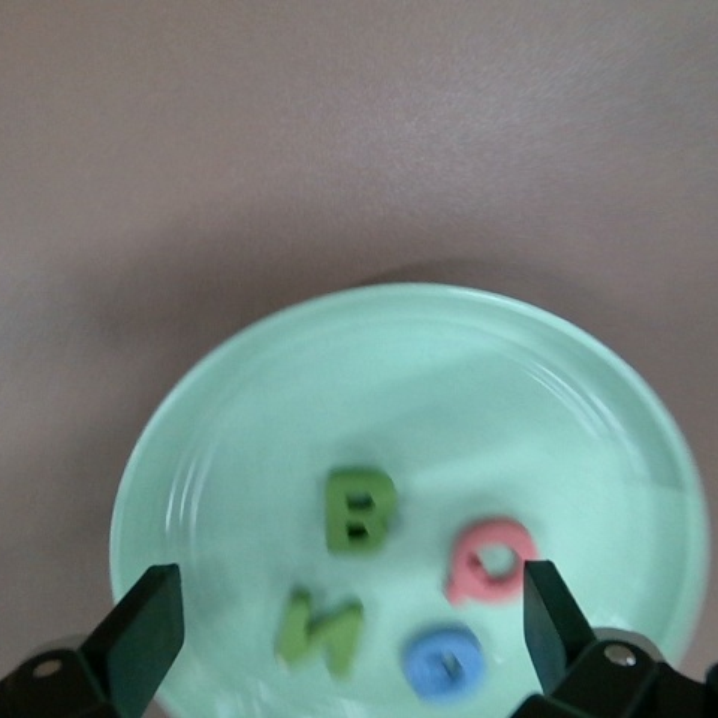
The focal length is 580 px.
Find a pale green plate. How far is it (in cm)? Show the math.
Location: (418, 391)
Opposite edges: (115, 501), (705, 501)
Size in pixels = 705 - 115 = 590 px
Actual size ~ 18.9 cm
Distance = focal length * actual size / size in pixels = 580 * 18.9 / 590 = 18.6 cm
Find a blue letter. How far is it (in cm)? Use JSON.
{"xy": [443, 658], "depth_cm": 22.8}
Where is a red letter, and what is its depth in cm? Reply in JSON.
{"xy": [494, 560], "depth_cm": 21.8}
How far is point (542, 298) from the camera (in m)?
0.198
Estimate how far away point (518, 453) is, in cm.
20.8
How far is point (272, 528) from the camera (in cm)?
21.3
